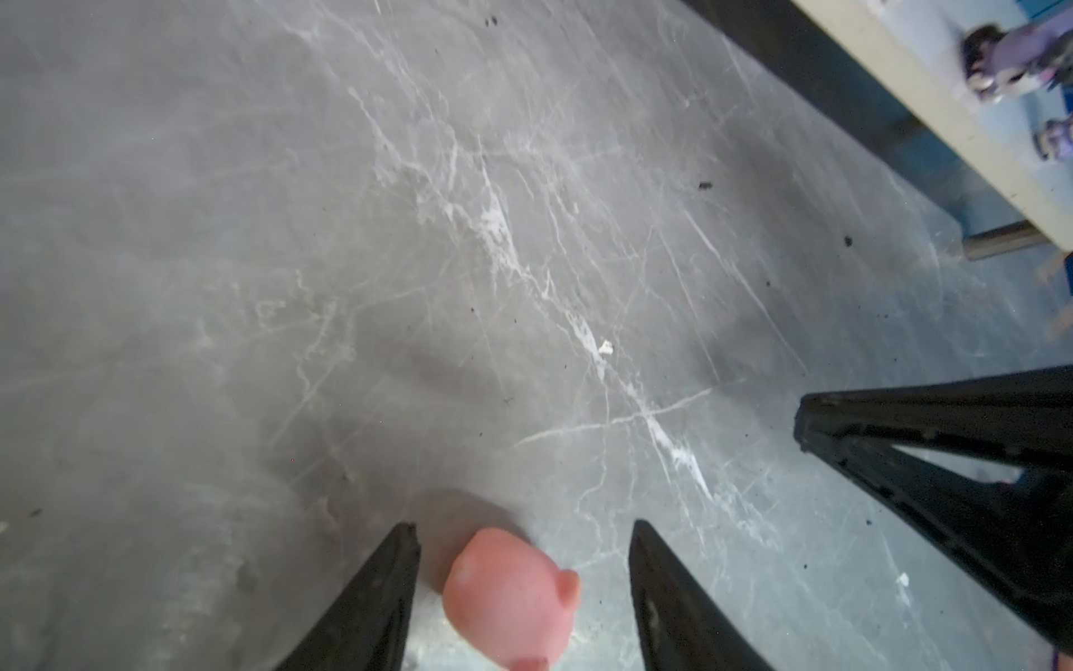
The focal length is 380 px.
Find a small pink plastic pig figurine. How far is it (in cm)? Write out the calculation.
Location: (512, 602)
Edges: (451, 566), (568, 637)
Size in the image = sqrt((568 - 451)^2 + (637 - 566)^2) = 137 px
Real size ≈ 4.3 cm
Depth = focal length * real size / size in the image = 380 * 4.3 / 137 = 11.9 cm
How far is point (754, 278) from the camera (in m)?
0.219
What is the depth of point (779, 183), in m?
0.246
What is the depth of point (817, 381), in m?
0.228
